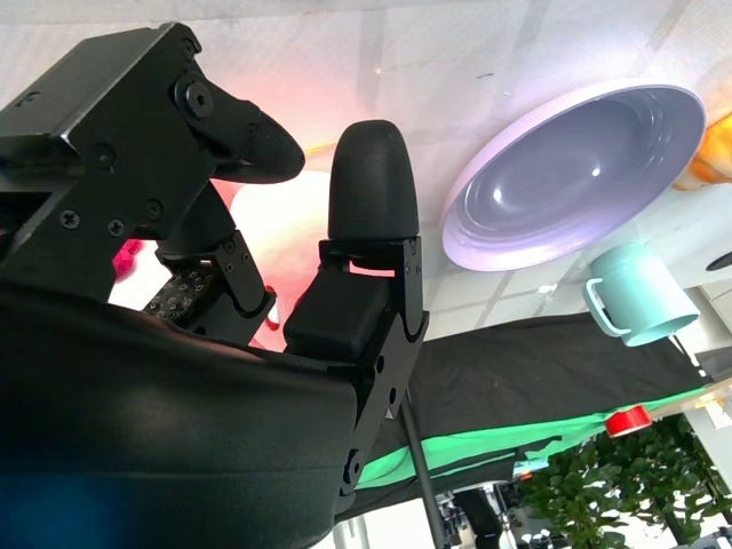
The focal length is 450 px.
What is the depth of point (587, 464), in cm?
375.3
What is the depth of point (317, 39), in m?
0.21
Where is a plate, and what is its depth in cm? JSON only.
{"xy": [572, 172], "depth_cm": 34.9}
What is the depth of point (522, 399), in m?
0.94
